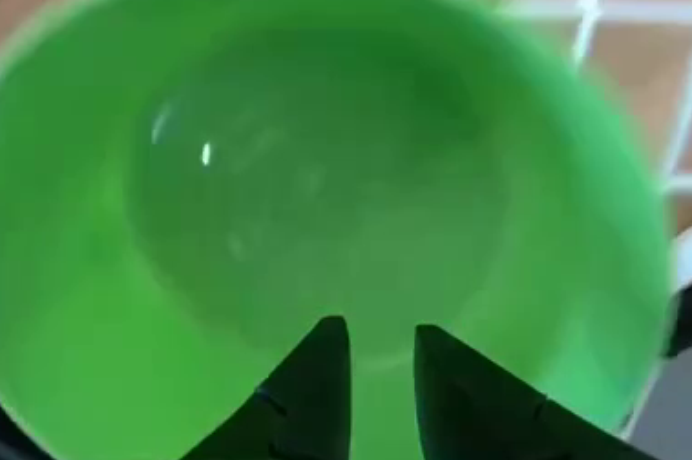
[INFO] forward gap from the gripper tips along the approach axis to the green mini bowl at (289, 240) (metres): 0.041
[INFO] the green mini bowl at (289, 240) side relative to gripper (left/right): left
